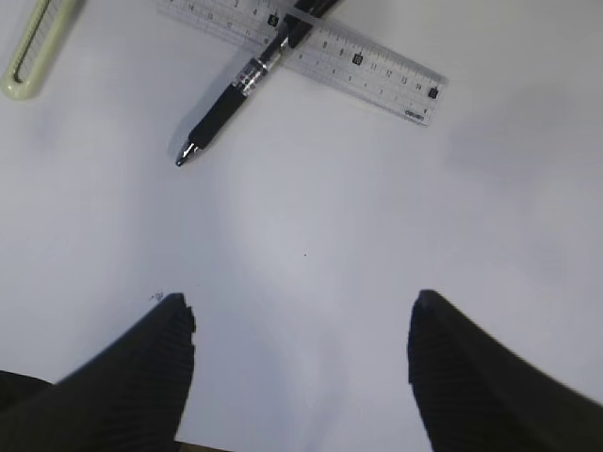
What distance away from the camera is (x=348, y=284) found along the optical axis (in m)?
0.293

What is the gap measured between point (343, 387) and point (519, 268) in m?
0.139

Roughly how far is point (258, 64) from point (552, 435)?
223 millimetres

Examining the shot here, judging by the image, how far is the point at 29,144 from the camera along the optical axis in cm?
25.5

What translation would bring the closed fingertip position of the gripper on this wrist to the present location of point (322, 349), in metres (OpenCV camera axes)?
(0.014, 0.067, 0.182)

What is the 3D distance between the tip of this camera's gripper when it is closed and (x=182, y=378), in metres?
0.033

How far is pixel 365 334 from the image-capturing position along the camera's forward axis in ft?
0.994

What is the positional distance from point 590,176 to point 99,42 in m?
0.297

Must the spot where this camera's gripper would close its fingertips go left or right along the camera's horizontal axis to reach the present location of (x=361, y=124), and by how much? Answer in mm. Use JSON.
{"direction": "right", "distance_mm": 35}

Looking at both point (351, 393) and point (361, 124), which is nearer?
point (361, 124)

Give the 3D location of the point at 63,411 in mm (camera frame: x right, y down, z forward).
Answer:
(-36, 30, 69)

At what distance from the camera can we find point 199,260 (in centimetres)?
28.0

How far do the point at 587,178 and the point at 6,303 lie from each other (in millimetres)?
361

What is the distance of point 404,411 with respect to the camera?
1.048ft

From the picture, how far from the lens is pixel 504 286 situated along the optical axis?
0.304 metres

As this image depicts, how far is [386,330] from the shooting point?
11.96 inches

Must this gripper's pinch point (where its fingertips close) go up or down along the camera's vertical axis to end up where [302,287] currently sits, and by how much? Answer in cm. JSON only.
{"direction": "down", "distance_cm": 2.5}

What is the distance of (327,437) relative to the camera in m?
0.319

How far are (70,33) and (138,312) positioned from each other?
16.2 centimetres

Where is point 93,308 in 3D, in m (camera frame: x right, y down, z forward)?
(-0.127, 0.060, 0.281)

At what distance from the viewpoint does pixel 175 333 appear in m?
0.101

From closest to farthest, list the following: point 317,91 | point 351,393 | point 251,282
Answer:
point 317,91 → point 251,282 → point 351,393

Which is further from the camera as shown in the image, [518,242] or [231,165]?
[518,242]

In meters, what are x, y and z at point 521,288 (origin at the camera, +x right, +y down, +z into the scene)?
(0.143, 0.053, 0.305)

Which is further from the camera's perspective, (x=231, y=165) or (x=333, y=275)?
(x=333, y=275)

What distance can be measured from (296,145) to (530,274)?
0.175 meters

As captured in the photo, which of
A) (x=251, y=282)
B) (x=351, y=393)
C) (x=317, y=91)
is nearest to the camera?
(x=317, y=91)
